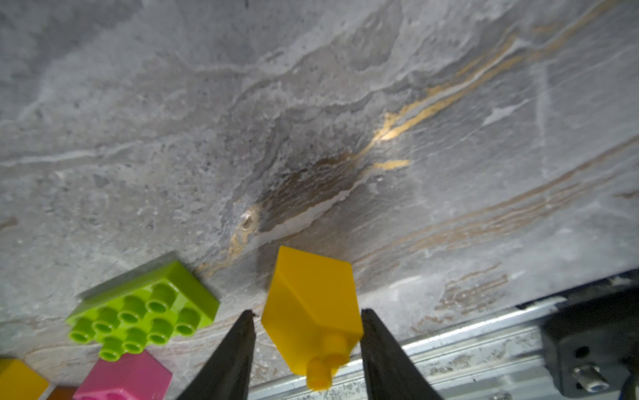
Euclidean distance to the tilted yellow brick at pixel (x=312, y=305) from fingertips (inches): 1.0
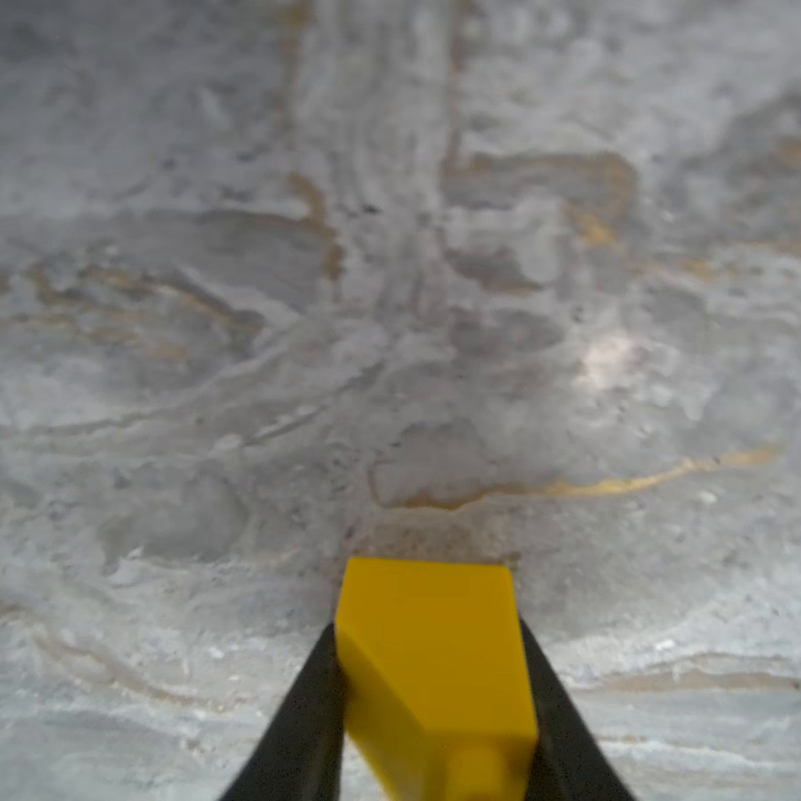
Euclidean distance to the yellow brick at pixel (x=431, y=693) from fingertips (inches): 1.0
